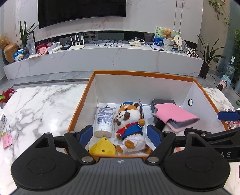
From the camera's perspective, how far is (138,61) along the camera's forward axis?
1327mm

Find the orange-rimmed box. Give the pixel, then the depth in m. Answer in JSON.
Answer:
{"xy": [78, 108], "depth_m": 0.181}

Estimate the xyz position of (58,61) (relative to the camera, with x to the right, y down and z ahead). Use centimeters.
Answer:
(-81.8, -51.6, 125.1)

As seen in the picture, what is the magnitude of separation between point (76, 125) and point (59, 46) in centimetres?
156.2

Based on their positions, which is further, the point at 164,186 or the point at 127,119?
the point at 127,119

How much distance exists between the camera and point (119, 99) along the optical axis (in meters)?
0.339

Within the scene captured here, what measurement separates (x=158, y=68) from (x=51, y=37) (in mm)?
1637

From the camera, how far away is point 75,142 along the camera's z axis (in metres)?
0.081

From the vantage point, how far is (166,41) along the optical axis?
4.042ft

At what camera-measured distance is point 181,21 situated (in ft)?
3.696

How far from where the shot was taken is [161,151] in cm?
6.8

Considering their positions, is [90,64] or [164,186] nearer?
[164,186]

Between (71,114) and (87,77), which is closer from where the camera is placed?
(71,114)

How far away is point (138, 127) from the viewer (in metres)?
0.231

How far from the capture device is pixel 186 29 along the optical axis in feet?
3.954

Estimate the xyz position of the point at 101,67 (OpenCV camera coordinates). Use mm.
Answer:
(-248, -420, 1362)

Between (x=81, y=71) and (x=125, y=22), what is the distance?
2.886 ft

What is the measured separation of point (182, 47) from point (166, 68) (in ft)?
1.453
